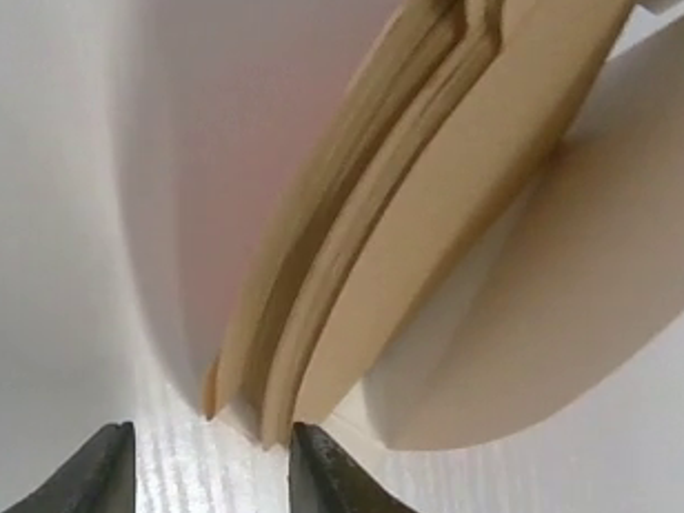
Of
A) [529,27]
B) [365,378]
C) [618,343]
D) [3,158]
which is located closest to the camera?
[529,27]

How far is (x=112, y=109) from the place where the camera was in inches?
8.30

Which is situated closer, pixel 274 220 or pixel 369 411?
pixel 274 220

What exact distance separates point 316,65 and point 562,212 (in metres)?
0.07

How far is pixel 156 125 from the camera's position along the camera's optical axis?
0.706ft

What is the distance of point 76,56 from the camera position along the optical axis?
0.21 meters

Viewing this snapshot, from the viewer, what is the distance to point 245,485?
0.700 feet

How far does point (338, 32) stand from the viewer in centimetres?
23.9

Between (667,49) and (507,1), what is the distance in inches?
3.41

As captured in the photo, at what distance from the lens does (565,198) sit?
22.3 cm

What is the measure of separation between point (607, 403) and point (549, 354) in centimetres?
7.6

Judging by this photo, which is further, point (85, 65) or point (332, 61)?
point (332, 61)

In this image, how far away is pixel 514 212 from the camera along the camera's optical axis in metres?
0.24

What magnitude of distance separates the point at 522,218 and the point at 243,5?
3.59 inches

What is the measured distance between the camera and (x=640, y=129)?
0.21 m

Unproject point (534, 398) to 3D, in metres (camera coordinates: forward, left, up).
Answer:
(0.198, -0.042, -0.032)

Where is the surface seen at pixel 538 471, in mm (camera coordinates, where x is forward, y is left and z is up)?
(250, -55, -61)

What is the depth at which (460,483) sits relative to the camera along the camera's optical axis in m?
0.24

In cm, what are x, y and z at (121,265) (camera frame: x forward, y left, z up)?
(20.7, 5.4, -0.2)

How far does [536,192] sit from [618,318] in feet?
0.22

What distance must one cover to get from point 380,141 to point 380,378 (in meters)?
0.09

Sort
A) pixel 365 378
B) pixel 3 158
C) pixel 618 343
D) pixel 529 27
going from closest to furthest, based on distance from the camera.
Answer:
pixel 529 27 < pixel 618 343 < pixel 3 158 < pixel 365 378

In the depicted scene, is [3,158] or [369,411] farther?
[369,411]
